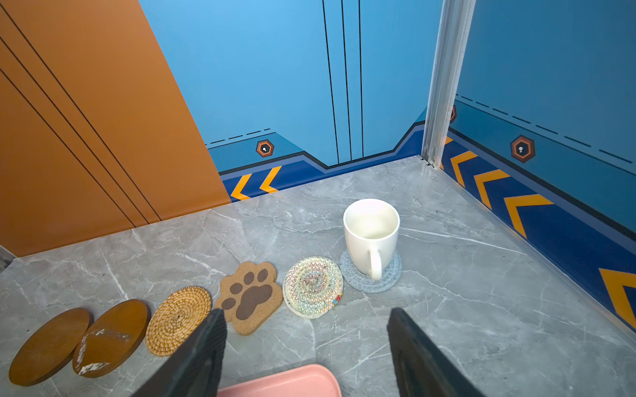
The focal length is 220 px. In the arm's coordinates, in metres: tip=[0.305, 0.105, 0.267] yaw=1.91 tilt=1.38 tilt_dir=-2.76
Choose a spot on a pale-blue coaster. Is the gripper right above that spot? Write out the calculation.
Pale-blue coaster: pixel (358, 280)
Where the gripper would land: below the picture
Offset right in the picture ≈ 0.037 m
Offset up in the picture ≈ 0.166 m
Picture right, in the arm's axes = (cos(yaw), sin(yaw)) = (cos(1.91), sin(1.91)) = (-0.333, 0.943)
Picture up, in the arm's axes = (-sin(yaw), cos(yaw)) = (-0.943, -0.333)
Move = offset right × picture right + offset up × picture up = 0.037 × (-0.333, 0.943) + 0.166 × (-0.943, -0.333) = (-0.169, -0.020) m
Target = tip + move = (0.305, 0.105) + (-0.169, -0.020) = (0.136, 0.085) m
Length of the move = √((-0.169)² + (-0.020)²) = 0.170 m
Lined up (within 0.02 m)? 0.170 ≥ 0.02, so no
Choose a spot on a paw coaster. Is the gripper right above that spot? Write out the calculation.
Paw coaster: pixel (250, 299)
Where the gripper would land: below the picture
Offset right in the picture ≈ -0.148 m
Offset up in the picture ≈ 0.152 m
Picture right, in the arm's axes = (cos(yaw), sin(yaw)) = (cos(1.91), sin(1.91)) = (-0.333, 0.943)
Picture up, in the arm's axes = (-sin(yaw), cos(yaw)) = (-0.943, -0.333)
Move = offset right × picture right + offset up × picture up = -0.148 × (-0.333, 0.943) + 0.152 × (-0.943, -0.333) = (-0.094, -0.190) m
Target = tip + move = (0.305, 0.105) + (-0.094, -0.190) = (0.211, -0.085) m
Length of the move = √((-0.094)² + (-0.190)²) = 0.212 m
Lined up (within 0.02 m)? 0.212 ≥ 0.02, so no
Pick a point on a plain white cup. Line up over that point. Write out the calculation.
Plain white cup: pixel (372, 218)
Where the gripper would land: below the picture
Offset right in the picture ≈ 0.074 m
Offset up in the picture ≈ 0.226 m
Picture right, in the arm's axes = (cos(yaw), sin(yaw)) = (cos(1.91), sin(1.91)) = (-0.333, 0.943)
Picture up, in the arm's axes = (-sin(yaw), cos(yaw)) = (-0.943, -0.333)
Move = offset right × picture right + offset up × picture up = 0.074 × (-0.333, 0.943) + 0.226 × (-0.943, -0.333) = (-0.238, -0.005) m
Target = tip + move = (0.305, 0.105) + (-0.238, -0.005) = (0.067, 0.100) m
Length of the move = √((-0.238)² + (-0.005)²) = 0.238 m
Lined up already (within 0.02 m)? 0.238 ≥ 0.02, so no
